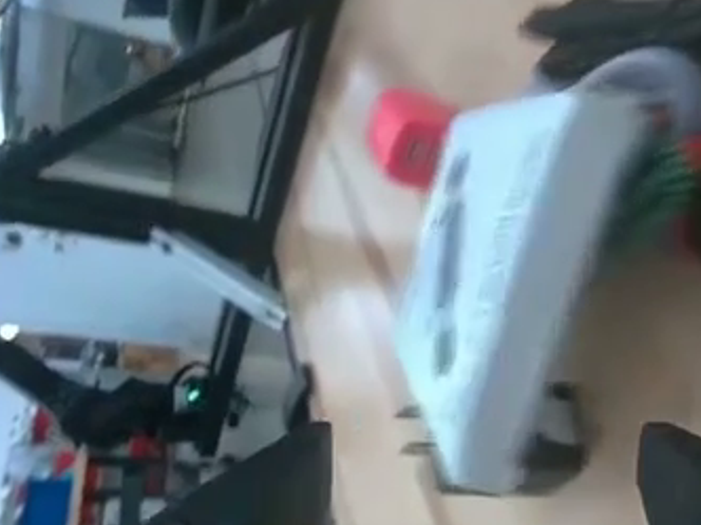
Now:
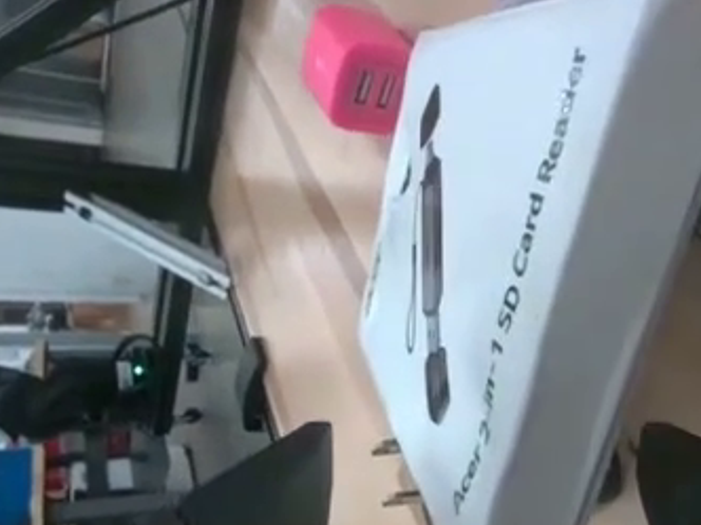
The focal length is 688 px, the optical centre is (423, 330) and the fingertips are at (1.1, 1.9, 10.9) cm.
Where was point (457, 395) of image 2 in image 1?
[456, 352]
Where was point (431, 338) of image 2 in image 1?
[441, 323]
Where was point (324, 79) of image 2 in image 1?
[382, 147]
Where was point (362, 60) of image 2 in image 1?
[413, 132]
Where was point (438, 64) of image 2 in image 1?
[463, 139]
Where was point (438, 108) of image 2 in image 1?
[462, 165]
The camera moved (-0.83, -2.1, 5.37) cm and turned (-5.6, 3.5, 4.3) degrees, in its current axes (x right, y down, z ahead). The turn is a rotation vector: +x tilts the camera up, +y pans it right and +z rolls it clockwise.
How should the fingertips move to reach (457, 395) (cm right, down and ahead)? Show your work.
Same point in image 1: (456, 352)
Lens distortion: small
Corrected for the turn = (456, 352) rotated by (5.6, -3.5, -4.3) degrees = (413, 284)
Disparity in y = 284 - 395 = -111 px
Pixels from centre = 284 - 330 = -46 px
Depth = (focal length * move down - pixels from centre * move ahead) / disparity = (688 * (-2.1) - (-46) * 5.37) / (-111) = (-1444.8 - (-247.02)) / (-111) = -1197.78 / (-111) = 10.8 cm
Right of the camera = (x - centre x) * depth / focal length = (457 - 423) * 10.8 / 688 = 0.5 cm
Down from the camera = (y - centre y) * depth / focal length = (395 - 330) * 10.8 / 688 = 1.0 cm
From the fingertips = (right, down, depth) - fingertips = (0.5, 1.0, 10.8) - (1.1, 1.9, 10.9) = (-0.6, -0.9, -0.1) cm
If I closed now, would that point be between the fingertips? yes
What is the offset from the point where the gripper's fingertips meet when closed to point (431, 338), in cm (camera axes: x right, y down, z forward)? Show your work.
Same point in image 1: (441, 323)
Lens distortion: small
Corrected for the turn = (441, 323) rotated by (5.6, -3.5, -4.3) degrees = (396, 256)
Disparity in y = 256 - 338 = -82 px
Pixels from centre = 256 - 330 = -74 px
Depth = (focal length * move down - pixels from centre * move ahead) / disparity = (688 * (-2.1) - (-74) * 5.37) / (-82) = (-1444.8 - (-397.38)) / (-82) = -1047.42 / (-82) = 12.8 cm
Right of the camera = (x - centre x) * depth / focal length = (431 - 423) * 12.8 / 688 = 0.1 cm
Down from the camera = (y - centre y) * depth / focal length = (338 - 330) * 12.8 / 688 = 0.1 cm
From the fingertips = (right, down, depth) - fingertips = (0.1, 0.1, 12.8) - (1.1, 1.9, 10.9) = (-1.0, -1.8, 1.9) cm
If I closed now, would that point be between the fingertips? no
